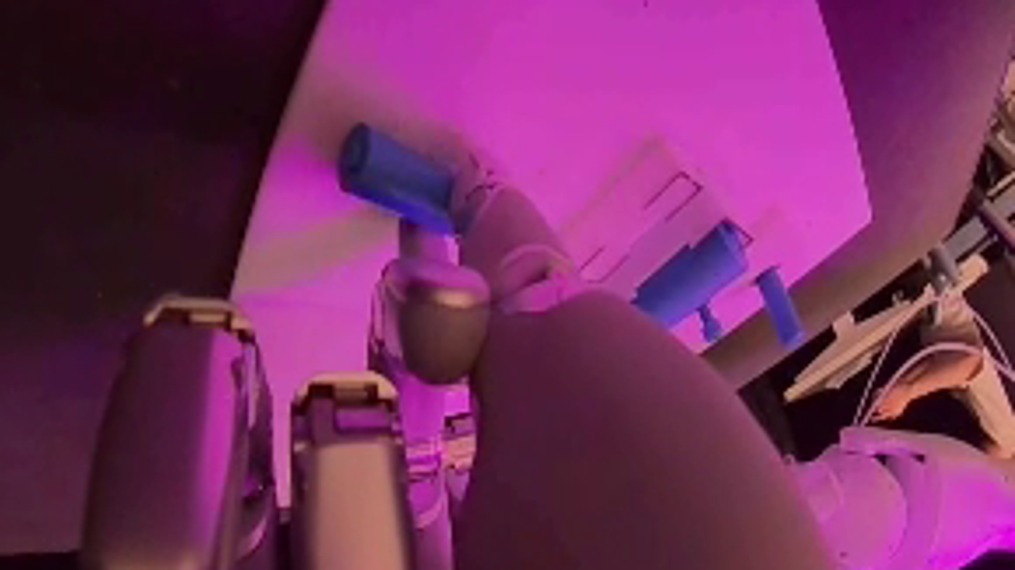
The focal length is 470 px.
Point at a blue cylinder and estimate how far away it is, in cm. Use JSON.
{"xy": [379, 169], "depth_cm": 10.5}
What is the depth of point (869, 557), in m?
0.34
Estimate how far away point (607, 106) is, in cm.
13.0
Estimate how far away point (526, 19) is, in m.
0.10
